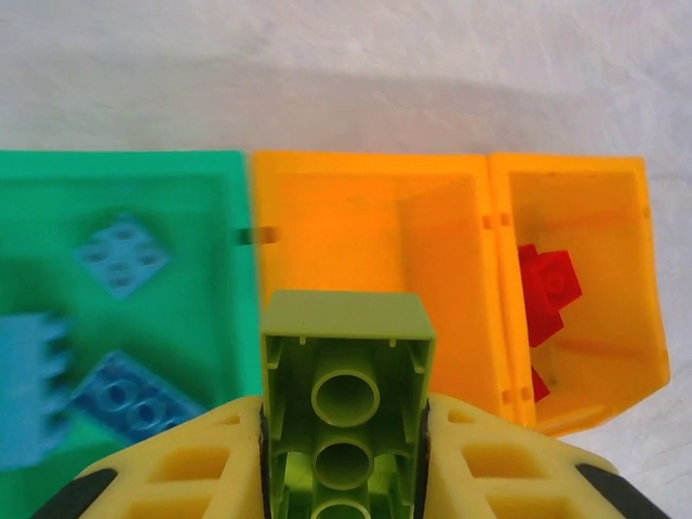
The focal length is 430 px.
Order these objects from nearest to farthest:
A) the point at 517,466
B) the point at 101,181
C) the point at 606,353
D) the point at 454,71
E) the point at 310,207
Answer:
1. the point at 517,466
2. the point at 101,181
3. the point at 310,207
4. the point at 606,353
5. the point at 454,71

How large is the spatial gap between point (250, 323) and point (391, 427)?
9.7 cm

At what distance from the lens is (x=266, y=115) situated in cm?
25.5

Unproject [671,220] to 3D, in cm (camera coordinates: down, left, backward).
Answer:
(-3.7, -30.4, -38.4)

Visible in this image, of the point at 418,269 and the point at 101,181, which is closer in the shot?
the point at 101,181

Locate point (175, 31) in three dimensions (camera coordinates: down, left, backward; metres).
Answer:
(-0.130, 0.093, -0.238)

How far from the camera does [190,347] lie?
9.08 inches

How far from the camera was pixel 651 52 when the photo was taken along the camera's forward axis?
1.262 feet

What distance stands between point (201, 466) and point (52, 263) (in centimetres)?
18.7

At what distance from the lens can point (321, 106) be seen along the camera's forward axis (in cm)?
26.7

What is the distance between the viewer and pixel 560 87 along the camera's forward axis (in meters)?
0.343

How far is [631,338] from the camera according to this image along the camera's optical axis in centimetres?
26.3

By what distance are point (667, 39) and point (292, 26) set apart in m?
0.366

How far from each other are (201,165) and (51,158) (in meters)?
0.051

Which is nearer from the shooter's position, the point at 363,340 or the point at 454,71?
the point at 363,340

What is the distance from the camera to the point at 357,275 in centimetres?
26.7

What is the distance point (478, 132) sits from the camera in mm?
310
